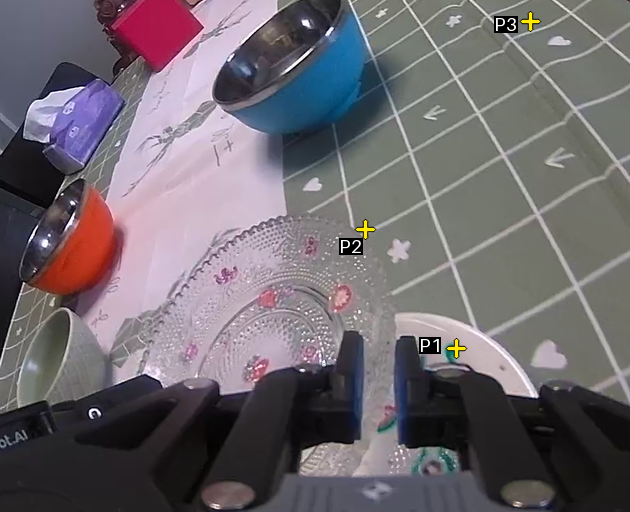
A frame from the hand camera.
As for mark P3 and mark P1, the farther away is mark P3.
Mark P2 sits 30.2 centimeters from the camera.
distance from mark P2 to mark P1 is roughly 11.8 centimeters
